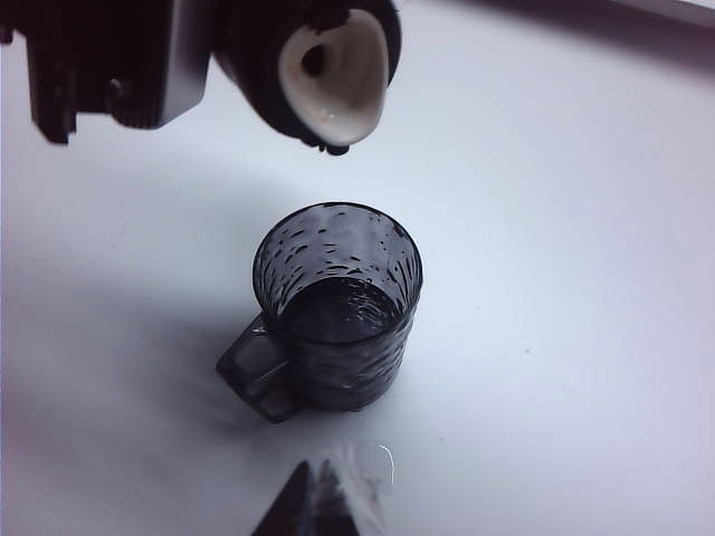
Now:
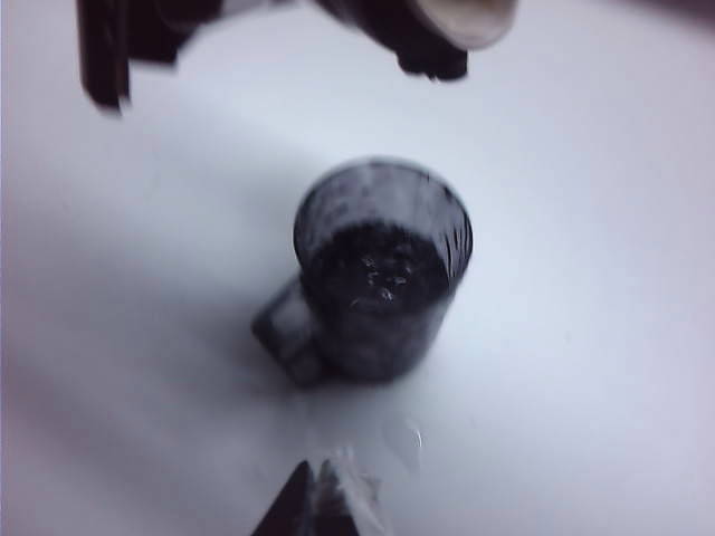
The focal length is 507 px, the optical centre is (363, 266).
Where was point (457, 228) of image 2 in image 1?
[409, 257]
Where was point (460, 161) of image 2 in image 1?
[415, 190]
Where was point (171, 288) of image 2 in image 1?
[139, 333]
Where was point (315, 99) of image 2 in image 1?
[273, 139]
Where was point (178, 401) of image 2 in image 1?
[151, 445]
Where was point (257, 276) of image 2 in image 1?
[224, 315]
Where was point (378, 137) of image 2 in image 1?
[335, 172]
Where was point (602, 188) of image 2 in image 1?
[548, 207]
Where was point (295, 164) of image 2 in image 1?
[256, 203]
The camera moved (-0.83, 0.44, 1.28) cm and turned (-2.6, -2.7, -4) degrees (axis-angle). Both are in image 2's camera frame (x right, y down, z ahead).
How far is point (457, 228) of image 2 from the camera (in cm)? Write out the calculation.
Match in image 1: (409, 257)
Lens distortion: small
Without the rotation = (409, 257) rotated by (2.6, 2.7, 4) degrees = (435, 238)
Disparity in x = 435 − 457 = -22 px
Pixels from centre = 435 − 363 = 72 px
Depth = (focal length × move right − pixels from centre × move ahead) ÷ disparity = (507 × (-0.83) − 72 × 1.28) ÷ (-22) = (-420.81 − 92.16) ÷ (-22) = -512.97 ÷ (-22) = 23.3 cm
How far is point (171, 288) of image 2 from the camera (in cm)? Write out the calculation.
Match in image 1: (139, 333)
Lens distortion: small
Without the rotation = (139, 333) rotated by (2.6, 2.7, 4) degrees = (165, 294)
Disparity in x = 165 − 171 = -6 px, too small to triangulate
Depth ≈ 30.5 cm
